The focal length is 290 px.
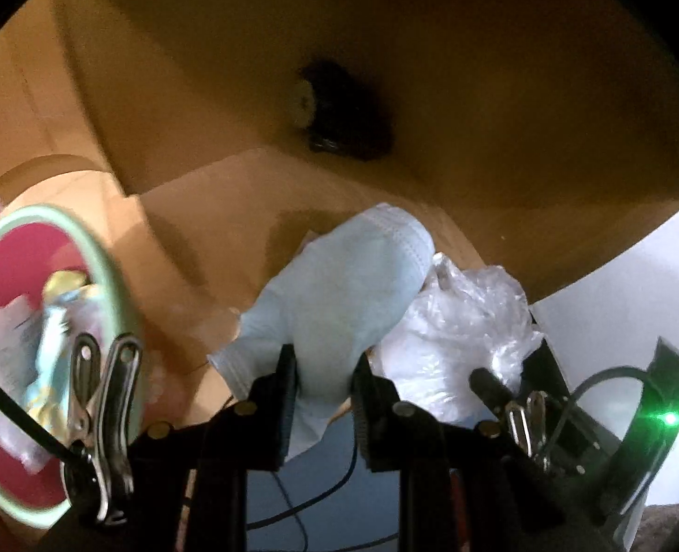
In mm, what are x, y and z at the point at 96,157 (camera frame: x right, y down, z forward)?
(-354, -179, 281)

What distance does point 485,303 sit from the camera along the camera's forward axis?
0.187 m

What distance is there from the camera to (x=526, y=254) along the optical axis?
312mm

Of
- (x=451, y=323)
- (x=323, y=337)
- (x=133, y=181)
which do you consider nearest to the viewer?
(x=323, y=337)

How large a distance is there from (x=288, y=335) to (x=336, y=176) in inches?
11.70

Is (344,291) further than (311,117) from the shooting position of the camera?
No

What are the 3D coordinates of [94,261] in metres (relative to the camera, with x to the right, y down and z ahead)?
(-0.154, -0.010, 0.133)

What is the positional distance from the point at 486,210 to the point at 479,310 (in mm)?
207

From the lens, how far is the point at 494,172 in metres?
0.294

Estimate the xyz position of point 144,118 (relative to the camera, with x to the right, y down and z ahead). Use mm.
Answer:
(-192, -161, 205)

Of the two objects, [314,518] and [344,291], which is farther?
[314,518]

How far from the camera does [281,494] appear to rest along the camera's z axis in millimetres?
286

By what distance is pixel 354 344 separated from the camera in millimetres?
108

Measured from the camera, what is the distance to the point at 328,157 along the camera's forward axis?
0.379m

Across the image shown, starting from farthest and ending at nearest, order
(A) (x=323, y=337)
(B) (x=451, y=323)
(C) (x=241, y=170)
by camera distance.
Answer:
(C) (x=241, y=170) → (B) (x=451, y=323) → (A) (x=323, y=337)

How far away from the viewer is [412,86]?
30.1cm

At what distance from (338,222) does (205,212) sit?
157 millimetres

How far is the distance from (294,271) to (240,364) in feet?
0.160

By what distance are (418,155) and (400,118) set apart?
0.060m

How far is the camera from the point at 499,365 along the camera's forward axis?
182 mm

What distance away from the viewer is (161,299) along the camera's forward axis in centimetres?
35.1

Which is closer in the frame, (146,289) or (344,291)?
(344,291)

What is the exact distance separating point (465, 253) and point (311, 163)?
0.242 metres
